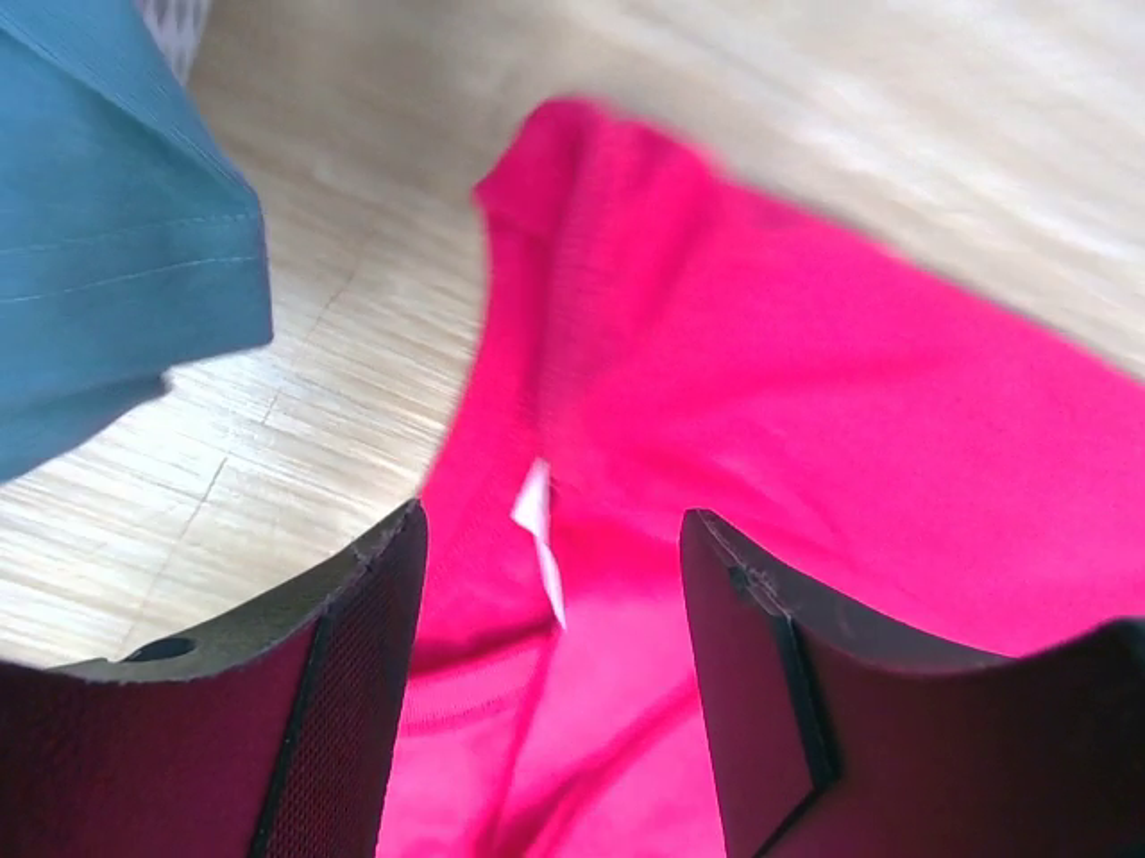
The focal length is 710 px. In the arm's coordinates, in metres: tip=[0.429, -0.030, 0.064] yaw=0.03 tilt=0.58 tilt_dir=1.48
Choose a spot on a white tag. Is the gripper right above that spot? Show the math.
White tag: pixel (530, 510)
Spot straight below the gripper: (545, 441)
Gap right in the image ~ -0.005 m
Gap up in the image ~ -0.023 m
Image right, in the arm's axes = (cos(yaw), sin(yaw)) = (cos(0.03), sin(0.03)) = (1.000, 0.030)
Image up, in the arm's axes = (-sin(yaw), cos(yaw)) = (-0.030, 1.000)
Move = gap right * image right + gap up * image up = -0.005 * (1.000, 0.030) + (-0.023) * (-0.030, 1.000) = (-0.004, -0.023) m
Goal = tip + move = (0.429, -0.030) + (-0.004, -0.023) = (0.425, -0.053) m
Length of the move = sqrt((-0.004)**2 + (-0.023)**2) = 0.023 m
Lined up (within 0.02 m)? 0.023 >= 0.02, so no
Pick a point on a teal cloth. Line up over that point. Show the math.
Teal cloth: pixel (133, 245)
Spot straight below the gripper: (545, 441)
Gap right in the image ~ -0.061 m
Gap up in the image ~ 0.058 m
Image right, in the arm's axes = (cos(yaw), sin(yaw)) = (cos(0.03), sin(0.03)) = (1.000, 0.030)
Image up, in the arm's axes = (-sin(yaw), cos(yaw)) = (-0.030, 1.000)
Move = gap right * image right + gap up * image up = -0.061 * (1.000, 0.030) + 0.058 * (-0.030, 1.000) = (-0.063, 0.056) m
Goal = tip + move = (0.429, -0.030) + (-0.063, 0.056) = (0.366, 0.026) m
Length of the move = sqrt((-0.063)**2 + 0.056**2) = 0.084 m
Lined up to begin with (within 0.02 m)? 0.084 >= 0.02, so no
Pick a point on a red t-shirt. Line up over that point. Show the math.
Red t-shirt: pixel (698, 344)
Spot straight below the gripper: (545, 441)
Gap right in the image ~ 0.042 m
Gap up in the image ~ 0.028 m
Image right, in the arm's axes = (cos(yaw), sin(yaw)) = (cos(0.03), sin(0.03)) = (1.000, 0.030)
Image up, in the arm's axes = (-sin(yaw), cos(yaw)) = (-0.030, 1.000)
Move = gap right * image right + gap up * image up = 0.042 * (1.000, 0.030) + 0.028 * (-0.030, 1.000) = (0.041, 0.029) m
Goal = tip + move = (0.429, -0.030) + (0.041, 0.029) = (0.470, -0.001) m
Length of the move = sqrt(0.041**2 + 0.029**2) = 0.050 m
Lined up to begin with (within 0.02 m)? 0.050 >= 0.02, so no
